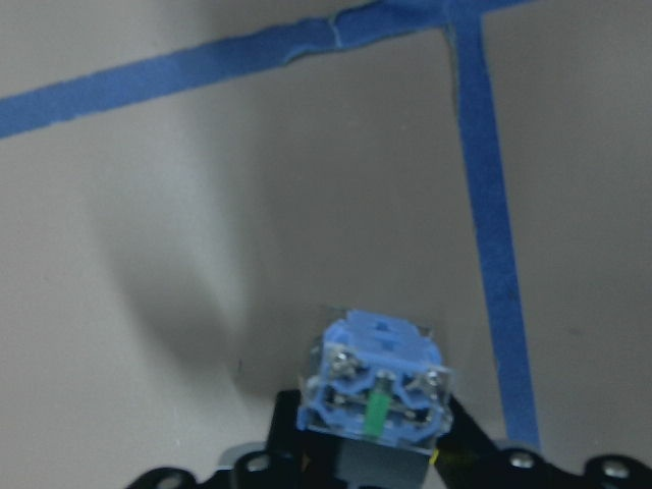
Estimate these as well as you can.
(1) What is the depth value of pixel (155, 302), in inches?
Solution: 5.7 in
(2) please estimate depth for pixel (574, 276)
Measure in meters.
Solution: 0.136 m
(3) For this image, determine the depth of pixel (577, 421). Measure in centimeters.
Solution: 14.9 cm
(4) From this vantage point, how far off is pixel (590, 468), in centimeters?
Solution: 10.3 cm
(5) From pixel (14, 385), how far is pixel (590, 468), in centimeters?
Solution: 16.8 cm
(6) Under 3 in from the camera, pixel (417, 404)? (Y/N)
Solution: N
